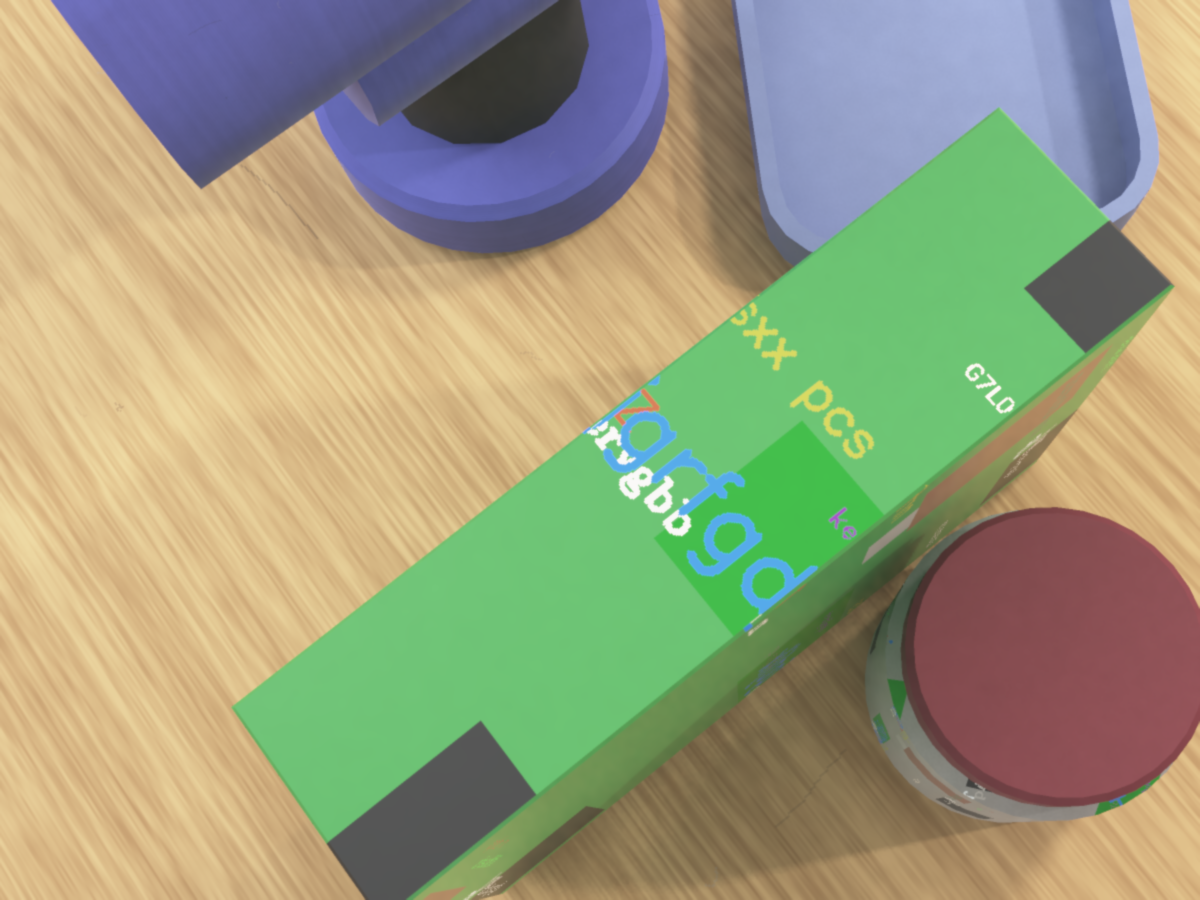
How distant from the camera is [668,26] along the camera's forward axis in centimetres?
53.0

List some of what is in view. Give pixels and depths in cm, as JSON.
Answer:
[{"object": "jar", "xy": [1037, 668], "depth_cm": 37.2}]

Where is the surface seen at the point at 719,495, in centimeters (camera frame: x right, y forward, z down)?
(2.6, 32.2, 1.0)

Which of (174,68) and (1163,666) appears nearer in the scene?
(174,68)

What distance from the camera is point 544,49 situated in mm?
451

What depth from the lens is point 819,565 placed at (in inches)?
12.45

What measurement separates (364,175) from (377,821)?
0.246 metres

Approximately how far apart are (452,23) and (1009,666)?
216mm

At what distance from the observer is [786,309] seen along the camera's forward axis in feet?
1.085

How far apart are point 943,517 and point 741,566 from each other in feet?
0.381

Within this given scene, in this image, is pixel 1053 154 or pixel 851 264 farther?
pixel 1053 154

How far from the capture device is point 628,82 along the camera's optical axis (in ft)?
1.600

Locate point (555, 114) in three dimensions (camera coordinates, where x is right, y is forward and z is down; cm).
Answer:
(-1.4, 48.7, -10.8)

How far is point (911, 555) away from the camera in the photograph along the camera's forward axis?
449 mm

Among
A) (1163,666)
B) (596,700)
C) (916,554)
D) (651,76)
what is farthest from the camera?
(651,76)

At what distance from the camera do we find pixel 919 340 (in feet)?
1.070

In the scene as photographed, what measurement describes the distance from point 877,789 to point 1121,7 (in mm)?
265

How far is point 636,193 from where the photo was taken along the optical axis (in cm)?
51.6
